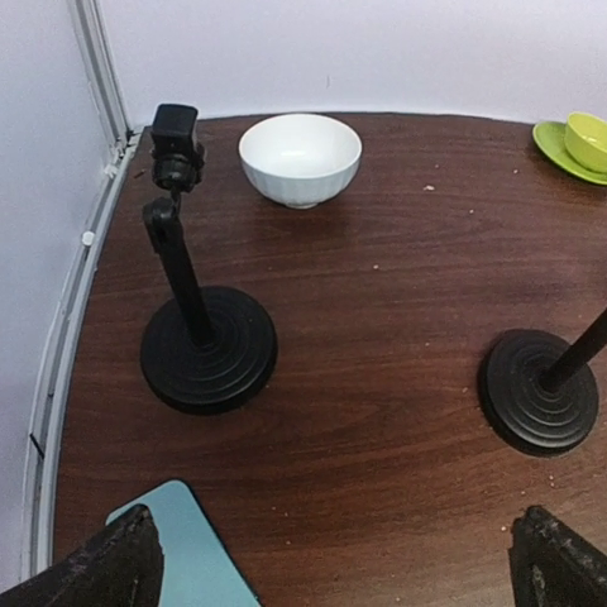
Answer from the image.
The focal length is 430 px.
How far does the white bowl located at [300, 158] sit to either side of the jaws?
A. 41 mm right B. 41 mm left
B
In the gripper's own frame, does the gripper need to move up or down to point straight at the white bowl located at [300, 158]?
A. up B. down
A
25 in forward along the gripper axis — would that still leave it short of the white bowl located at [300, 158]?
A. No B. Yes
A
